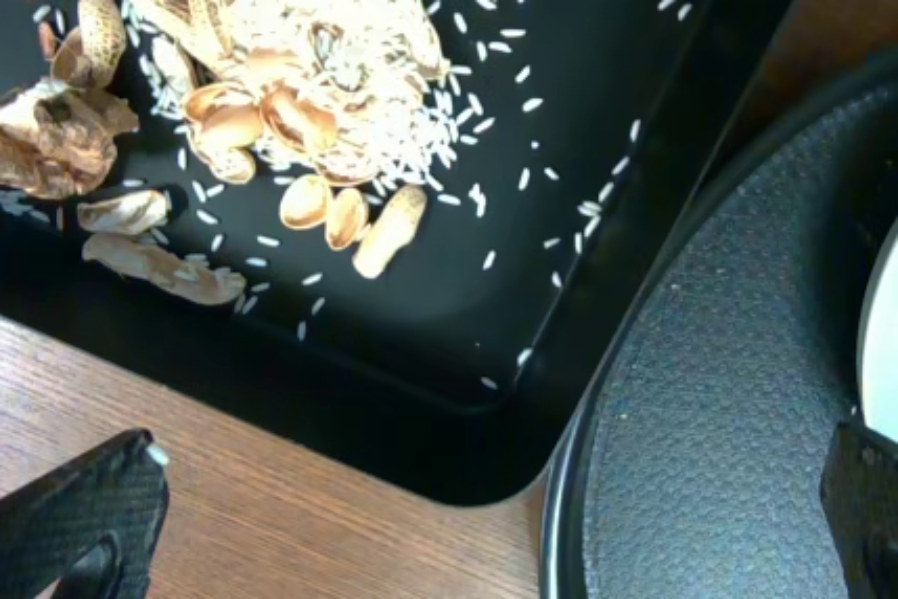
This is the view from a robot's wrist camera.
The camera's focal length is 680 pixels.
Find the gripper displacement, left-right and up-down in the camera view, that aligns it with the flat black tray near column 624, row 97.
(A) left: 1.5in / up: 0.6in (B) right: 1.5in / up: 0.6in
B
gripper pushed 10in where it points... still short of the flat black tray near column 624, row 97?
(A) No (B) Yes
A
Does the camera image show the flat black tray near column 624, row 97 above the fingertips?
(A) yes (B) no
A
